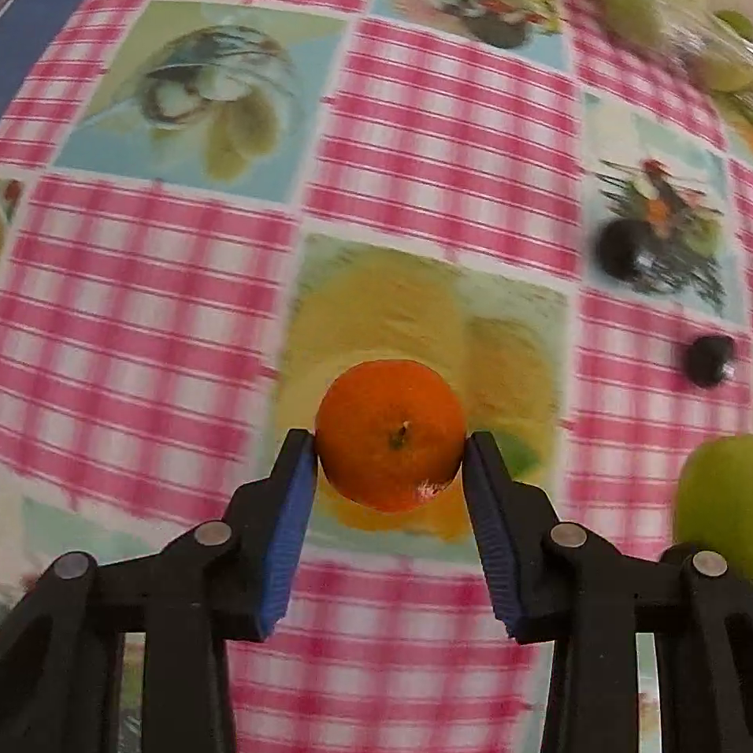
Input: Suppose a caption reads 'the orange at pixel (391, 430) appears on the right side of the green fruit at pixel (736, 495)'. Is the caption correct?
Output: no
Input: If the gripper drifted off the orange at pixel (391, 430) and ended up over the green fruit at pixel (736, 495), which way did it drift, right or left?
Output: right
